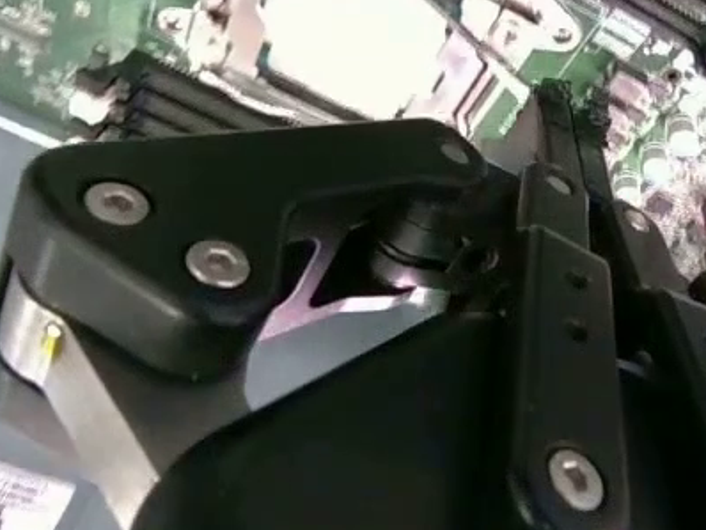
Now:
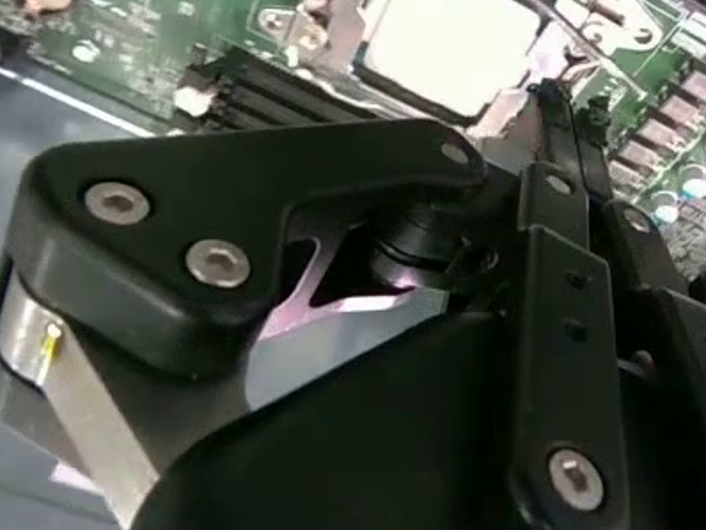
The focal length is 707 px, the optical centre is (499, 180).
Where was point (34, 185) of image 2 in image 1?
on the gripper
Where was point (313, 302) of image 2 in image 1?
on the gripper
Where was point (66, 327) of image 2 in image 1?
on the gripper
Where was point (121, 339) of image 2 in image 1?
on the gripper
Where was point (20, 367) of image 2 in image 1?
on the gripper
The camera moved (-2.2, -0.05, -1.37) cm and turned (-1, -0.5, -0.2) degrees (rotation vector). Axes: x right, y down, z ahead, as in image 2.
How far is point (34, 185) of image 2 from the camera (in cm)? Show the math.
Same point in image 1: it moves with the camera, so can't triangulate
Depth by eye: about 6.9 cm
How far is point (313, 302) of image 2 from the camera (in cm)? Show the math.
Same point in image 1: it moves with the camera, so can't triangulate
Depth by eye: about 9.9 cm
